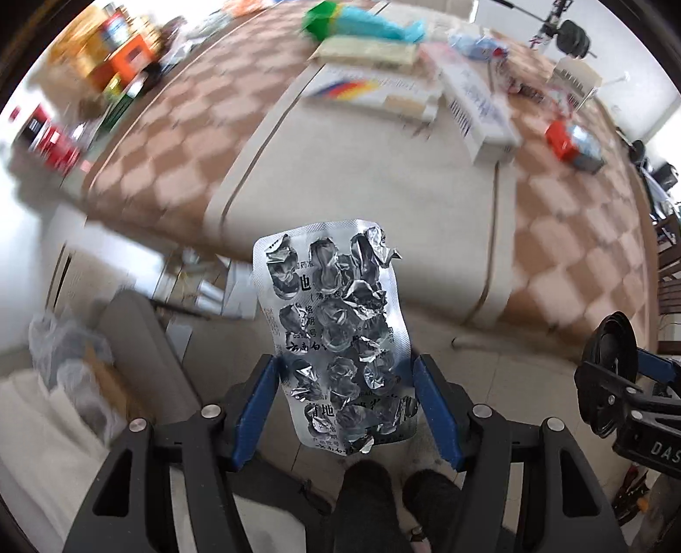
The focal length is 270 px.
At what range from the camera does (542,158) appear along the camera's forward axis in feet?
0.832

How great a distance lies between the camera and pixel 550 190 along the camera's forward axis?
237 mm

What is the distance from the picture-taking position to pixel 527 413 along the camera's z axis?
0.741 metres

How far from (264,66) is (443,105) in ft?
0.941

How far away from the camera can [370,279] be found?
0.436 feet

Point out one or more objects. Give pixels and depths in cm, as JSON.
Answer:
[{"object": "emptied foil blister pack", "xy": [337, 336], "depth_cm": 13.1}]

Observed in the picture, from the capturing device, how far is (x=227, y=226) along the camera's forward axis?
0.796 feet

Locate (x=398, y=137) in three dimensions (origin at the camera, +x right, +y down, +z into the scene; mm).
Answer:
(61, -150, 255)

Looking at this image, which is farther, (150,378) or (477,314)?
(150,378)

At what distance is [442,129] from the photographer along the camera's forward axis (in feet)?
0.854

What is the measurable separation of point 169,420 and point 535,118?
87.4 cm

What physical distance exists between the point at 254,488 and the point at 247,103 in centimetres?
86.3

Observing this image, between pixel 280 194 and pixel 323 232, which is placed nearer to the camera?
pixel 323 232

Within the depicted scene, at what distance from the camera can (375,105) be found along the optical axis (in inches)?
10.78

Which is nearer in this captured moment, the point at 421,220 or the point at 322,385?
the point at 322,385

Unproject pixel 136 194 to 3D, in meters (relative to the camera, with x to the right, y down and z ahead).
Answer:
(-0.254, -0.105, 0.251)

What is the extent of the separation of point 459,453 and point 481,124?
0.297 metres

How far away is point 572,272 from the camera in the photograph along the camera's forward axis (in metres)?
0.205
